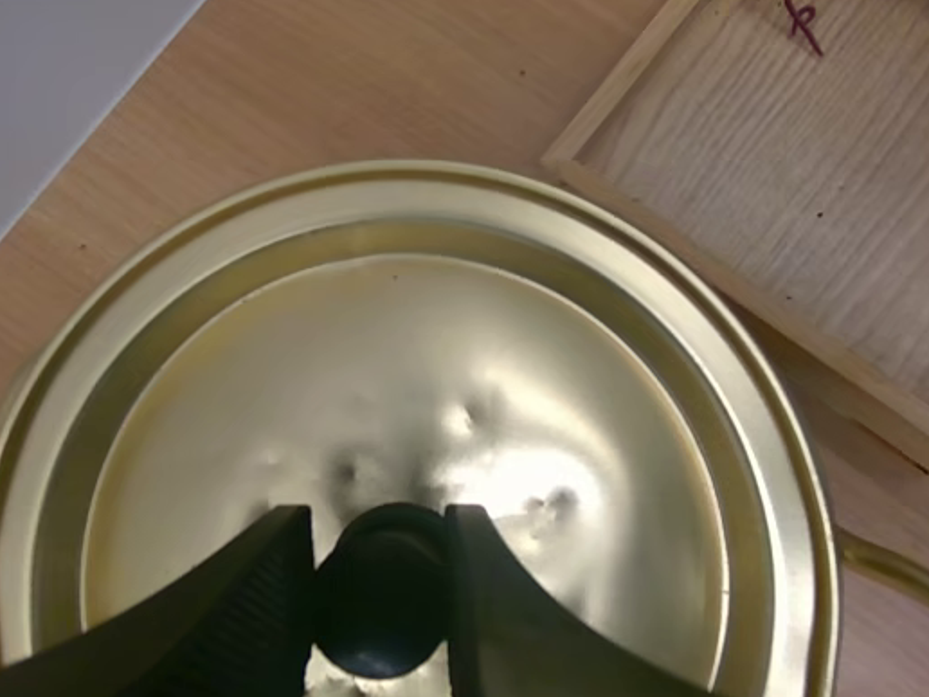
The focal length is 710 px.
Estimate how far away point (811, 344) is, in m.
0.21
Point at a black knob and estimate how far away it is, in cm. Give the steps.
Position in the image: (384, 588)
Endpoints: (381, 506), (381, 679)
Size in the image = 679 - 506 = 173 px
Real size ≈ 2.9 cm
Distance from the camera = focal length · real size / size in the image = 710 · 2.9 / 173 = 11.9 cm
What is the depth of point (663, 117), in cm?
24.0
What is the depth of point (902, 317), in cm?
22.4
